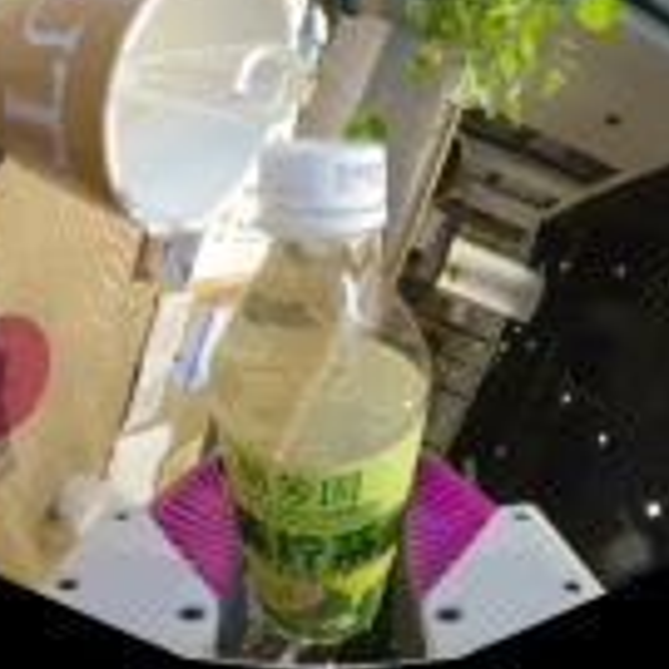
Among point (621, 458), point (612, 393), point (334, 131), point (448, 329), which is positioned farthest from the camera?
point (448, 329)

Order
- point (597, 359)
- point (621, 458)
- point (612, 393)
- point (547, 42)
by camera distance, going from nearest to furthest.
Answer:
point (547, 42) < point (621, 458) < point (612, 393) < point (597, 359)

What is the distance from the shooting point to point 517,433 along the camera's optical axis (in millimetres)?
4749

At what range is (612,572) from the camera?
2.419m

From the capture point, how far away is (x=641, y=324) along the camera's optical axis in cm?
304.8

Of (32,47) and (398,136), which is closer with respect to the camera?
(32,47)

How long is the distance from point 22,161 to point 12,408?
0.195 m

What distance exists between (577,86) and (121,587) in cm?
278.4

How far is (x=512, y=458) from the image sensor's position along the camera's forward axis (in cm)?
482.1

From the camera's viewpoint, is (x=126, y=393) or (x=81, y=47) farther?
(x=126, y=393)

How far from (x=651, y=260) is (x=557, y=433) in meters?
2.036

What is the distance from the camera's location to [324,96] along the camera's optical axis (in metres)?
1.010

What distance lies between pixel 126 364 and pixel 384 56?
1.299 meters

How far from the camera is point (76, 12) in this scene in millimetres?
65

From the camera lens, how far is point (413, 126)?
4.139 feet

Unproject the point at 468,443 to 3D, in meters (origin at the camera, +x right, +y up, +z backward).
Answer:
(1.943, -1.631, -6.008)

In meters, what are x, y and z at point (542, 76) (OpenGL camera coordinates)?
(1.271, 1.492, -2.026)

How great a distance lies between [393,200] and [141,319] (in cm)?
113.9

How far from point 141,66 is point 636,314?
4.101m

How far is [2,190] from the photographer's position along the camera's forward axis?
0.158m

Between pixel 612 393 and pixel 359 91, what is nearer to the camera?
pixel 359 91

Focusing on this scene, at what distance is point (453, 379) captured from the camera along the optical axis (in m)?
6.404

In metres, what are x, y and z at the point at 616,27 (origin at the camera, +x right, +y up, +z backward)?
(1.237, 1.247, -1.166)
